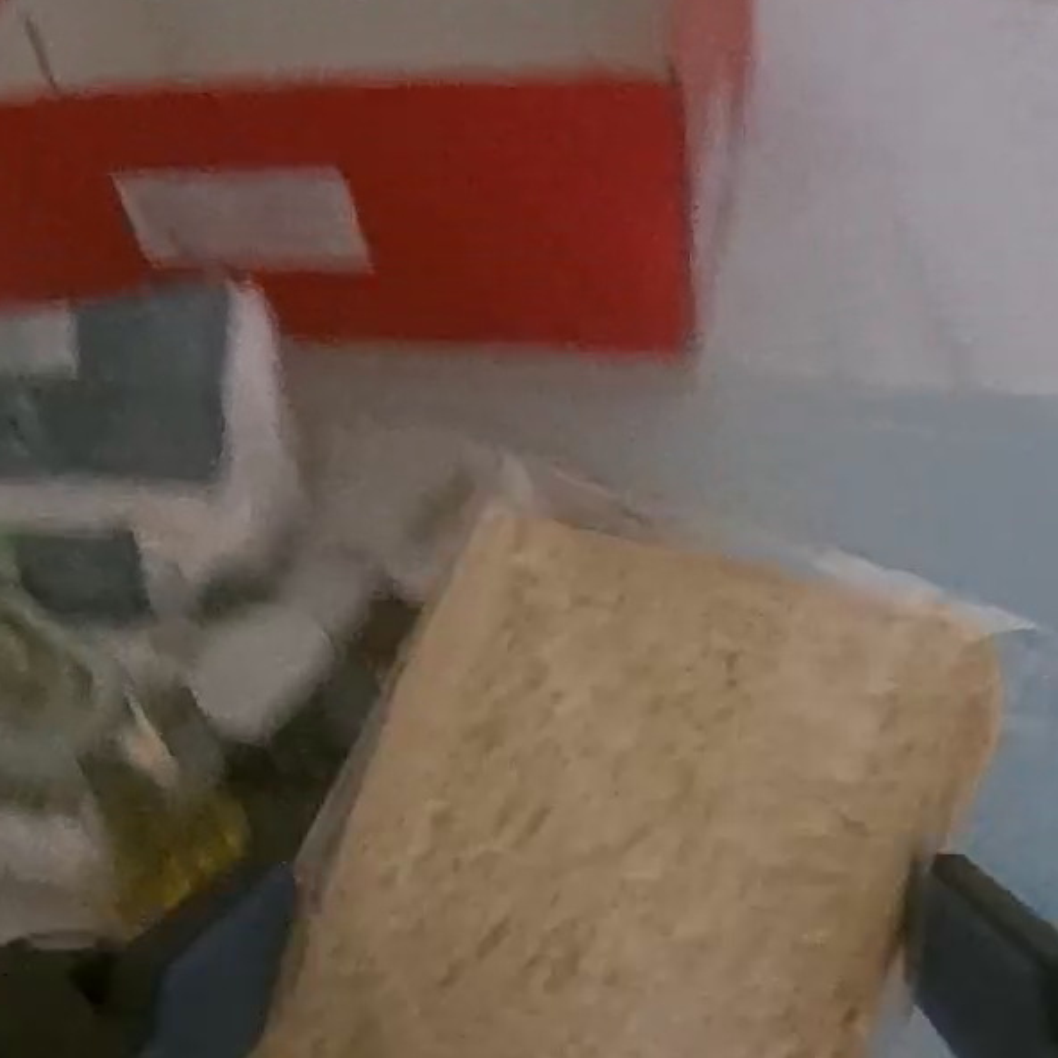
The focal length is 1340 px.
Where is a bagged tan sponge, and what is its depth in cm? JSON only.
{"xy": [592, 955], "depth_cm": 13.7}
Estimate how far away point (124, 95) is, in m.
0.361
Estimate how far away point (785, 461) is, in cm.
39.0
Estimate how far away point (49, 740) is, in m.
0.304
